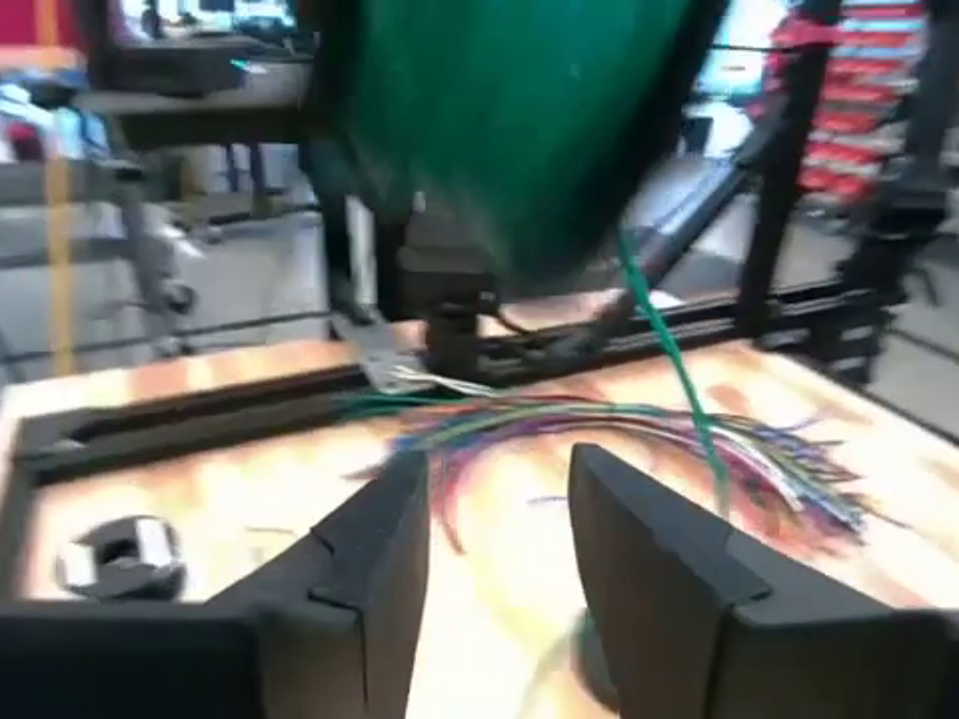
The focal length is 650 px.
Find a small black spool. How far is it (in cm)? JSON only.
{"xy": [118, 566], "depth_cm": 38.1}
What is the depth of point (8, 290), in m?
2.770
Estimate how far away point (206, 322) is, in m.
2.426
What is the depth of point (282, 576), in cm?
6.3
